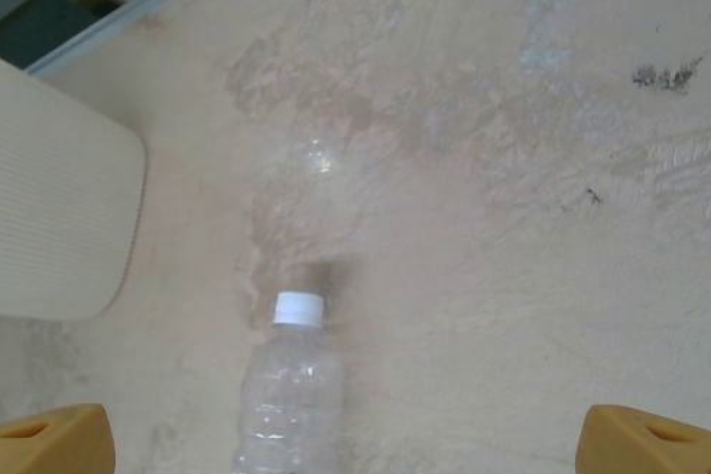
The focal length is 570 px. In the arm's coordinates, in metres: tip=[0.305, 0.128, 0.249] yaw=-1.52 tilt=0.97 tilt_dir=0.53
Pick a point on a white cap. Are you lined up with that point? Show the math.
White cap: at (296, 308)
Spot straight below the gripper: (617, 433)
Error right in the picture ≈ -0.166 m
Error up in the picture ≈ 0.072 m
Picture right, in the arm's axes = (cos(yaw), sin(yaw)) = (cos(-1.52), sin(-1.52)) = (0.051, -0.999)
Picture up, in the arm's axes = (-sin(yaw), cos(yaw)) = (0.999, 0.051)
Move = error right × picture right + error up × picture up = -0.166 × (0.051, -0.999) + 0.072 × (0.999, 0.051) = (0.063, 0.170) m
New position = tip + move = (0.305, 0.128) + (0.063, 0.170) = (0.368, 0.298) m
Distance to move = √(0.063² + 0.170²) = 0.181 m
Lined up (within 0.02 m)? 0.181 ≥ 0.02, so no
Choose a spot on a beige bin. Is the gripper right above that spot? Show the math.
Beige bin: at (12, 185)
Spot straight below the gripper: (617, 433)
Error right in the picture ≈ -0.386 m
Error up in the picture ≈ 0.180 m
Picture right, in the arm's axes = (cos(yaw), sin(yaw)) = (cos(-1.52), sin(-1.52)) = (0.051, -0.999)
Picture up, in the arm's axes = (-sin(yaw), cos(yaw)) = (0.999, 0.051)
Move = error right × picture right + error up × picture up = -0.386 × (0.051, -0.999) + 0.180 × (0.999, 0.051) = (0.160, 0.395) m
New position = tip + move = (0.305, 0.128) + (0.160, 0.395) = (0.465, 0.523) m
Distance to move = √(0.160² + 0.395²) = 0.426 m
Lined up (within 0.02 m)? 0.426 ≥ 0.02, so no
